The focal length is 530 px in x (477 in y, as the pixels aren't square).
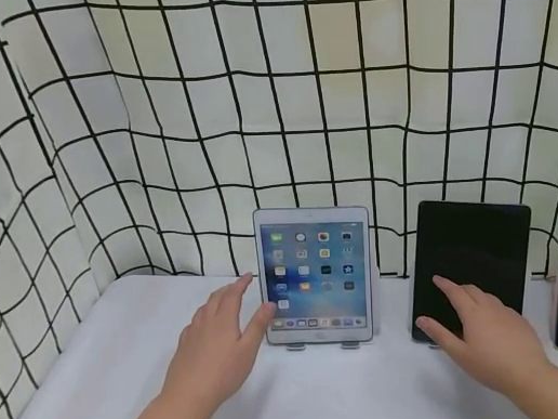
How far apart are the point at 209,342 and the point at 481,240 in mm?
319

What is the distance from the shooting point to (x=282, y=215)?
627 millimetres

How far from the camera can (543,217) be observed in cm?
64.3

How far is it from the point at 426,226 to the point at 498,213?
8.7 cm

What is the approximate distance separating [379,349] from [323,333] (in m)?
0.07

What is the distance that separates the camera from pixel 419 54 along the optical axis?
0.55 metres

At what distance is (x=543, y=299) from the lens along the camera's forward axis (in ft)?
2.21

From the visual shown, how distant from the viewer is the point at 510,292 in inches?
23.19

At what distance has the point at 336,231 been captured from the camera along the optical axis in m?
0.62

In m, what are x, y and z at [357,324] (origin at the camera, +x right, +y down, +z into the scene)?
(0.099, 0.158, 0.659)

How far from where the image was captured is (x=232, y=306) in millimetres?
575

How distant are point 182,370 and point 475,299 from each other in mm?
296

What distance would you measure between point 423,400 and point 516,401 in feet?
0.51

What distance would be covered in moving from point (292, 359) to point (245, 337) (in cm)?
14.7

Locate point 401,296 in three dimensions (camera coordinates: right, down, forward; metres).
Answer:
(0.166, 0.131, 0.704)

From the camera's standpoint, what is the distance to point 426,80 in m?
0.57

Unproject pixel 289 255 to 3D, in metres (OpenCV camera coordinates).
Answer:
(0.014, 0.060, 0.638)

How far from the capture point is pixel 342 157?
66.1 centimetres

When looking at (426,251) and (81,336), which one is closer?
(426,251)
